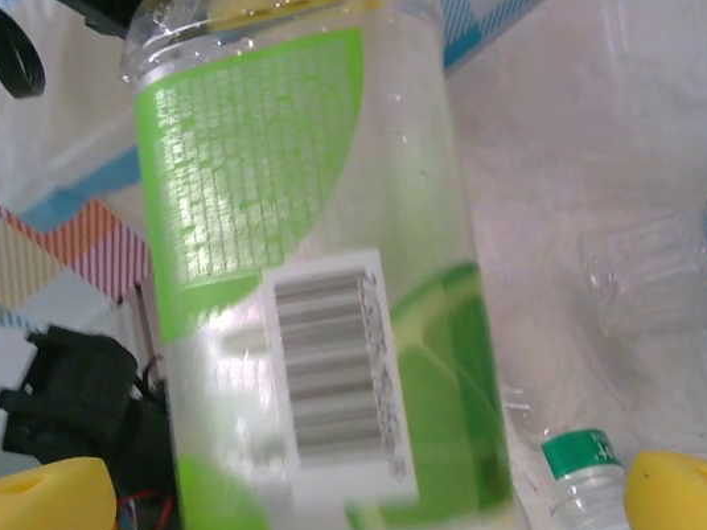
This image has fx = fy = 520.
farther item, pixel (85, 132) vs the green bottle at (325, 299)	pixel (85, 132)
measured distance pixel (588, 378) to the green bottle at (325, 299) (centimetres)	28
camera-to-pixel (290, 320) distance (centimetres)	7
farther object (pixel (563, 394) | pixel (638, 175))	pixel (638, 175)
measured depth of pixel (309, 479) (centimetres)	7
